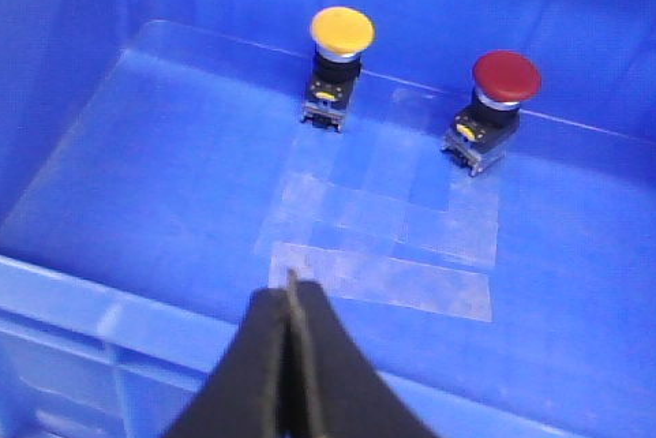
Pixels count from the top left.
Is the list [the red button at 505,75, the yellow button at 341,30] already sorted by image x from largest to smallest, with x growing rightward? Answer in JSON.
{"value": "yes"}
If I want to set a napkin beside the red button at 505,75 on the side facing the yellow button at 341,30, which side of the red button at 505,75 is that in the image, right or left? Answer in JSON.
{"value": "left"}
